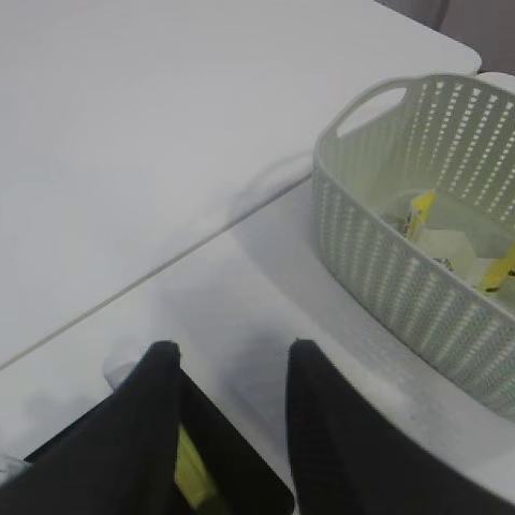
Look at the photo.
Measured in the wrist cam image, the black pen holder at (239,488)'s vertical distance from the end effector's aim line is 9 cm down.
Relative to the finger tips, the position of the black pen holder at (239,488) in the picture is lower.
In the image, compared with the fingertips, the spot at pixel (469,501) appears lower.
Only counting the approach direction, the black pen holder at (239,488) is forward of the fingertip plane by 6 cm.
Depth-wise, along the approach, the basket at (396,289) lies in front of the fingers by 16 cm.
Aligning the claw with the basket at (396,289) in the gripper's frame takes 9 cm to the right and 6 cm down.
